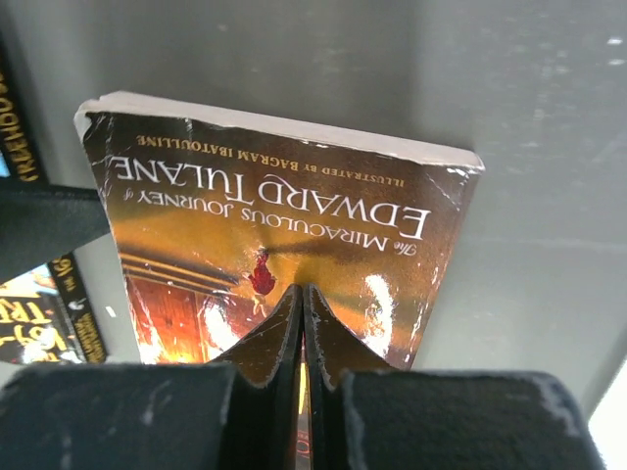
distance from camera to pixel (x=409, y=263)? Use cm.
13cm
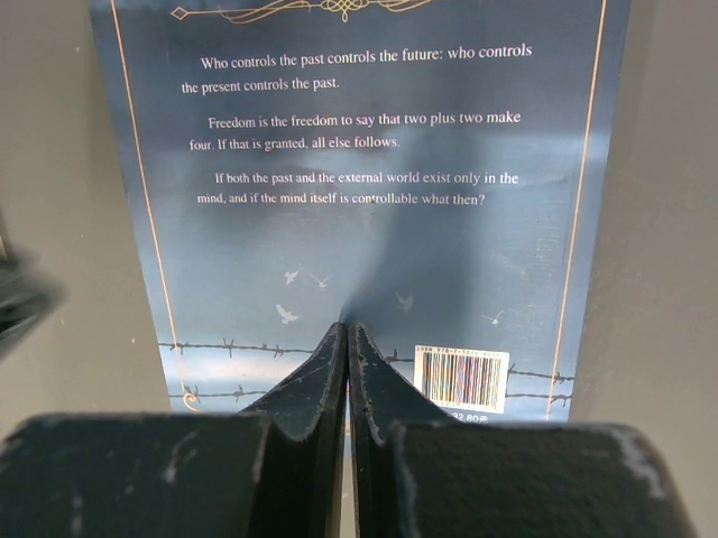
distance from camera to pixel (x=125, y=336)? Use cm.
19cm
